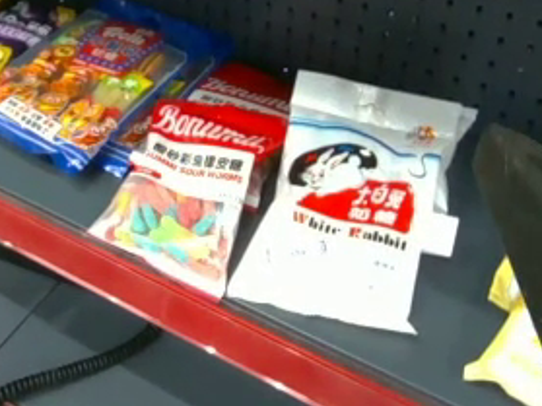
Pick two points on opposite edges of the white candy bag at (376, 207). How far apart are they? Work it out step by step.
True size: about 12.5 cm
Edges: (278, 184), (440, 223)
Size in pixels = sqrt((440 - 278)^2 + (223 - 184)^2) = 167 px
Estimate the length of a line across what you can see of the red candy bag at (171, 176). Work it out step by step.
True size: about 10.0 cm
Edges: (132, 161), (241, 204)
Size in pixels = sqrt((241 - 132)^2 + (204 - 161)^2) = 117 px
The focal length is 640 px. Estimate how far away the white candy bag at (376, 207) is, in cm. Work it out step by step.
Distance = focal length * true size / size in pixels = 640 * 12.5 / 167 = 47.9 cm
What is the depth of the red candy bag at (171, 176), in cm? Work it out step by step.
Distance = focal length * true size / size in pixels = 640 * 10.0 / 117 = 54.7 cm
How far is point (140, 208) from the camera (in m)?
0.518
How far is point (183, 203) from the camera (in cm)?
51.4
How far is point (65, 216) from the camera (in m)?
0.537
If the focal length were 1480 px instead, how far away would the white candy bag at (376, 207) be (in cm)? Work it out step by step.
Distance = focal length * true size / size in pixels = 1480 * 12.5 / 167 = 110.8 cm
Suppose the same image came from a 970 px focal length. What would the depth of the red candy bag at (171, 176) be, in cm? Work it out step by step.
Distance = focal length * true size / size in pixels = 970 * 10.0 / 117 = 82.9 cm
